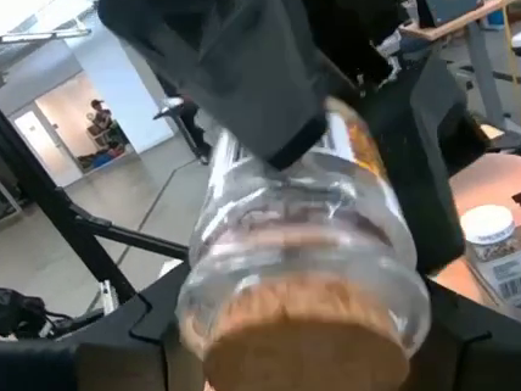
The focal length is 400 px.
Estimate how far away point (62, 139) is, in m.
4.636
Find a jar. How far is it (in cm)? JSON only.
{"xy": [498, 256], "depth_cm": 36.6}
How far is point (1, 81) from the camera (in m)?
4.422
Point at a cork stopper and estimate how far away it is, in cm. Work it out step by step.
Pixel: (306, 353)
Edge pixels: (211, 341), (397, 341)
Apparent size = 397 − 211 = 186 px
True size ≈ 3.0 cm
Distance from the camera = focal length × true size ÷ apparent size = 400 × 3.0 ÷ 186 = 6.5 cm
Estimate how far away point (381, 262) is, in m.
0.069
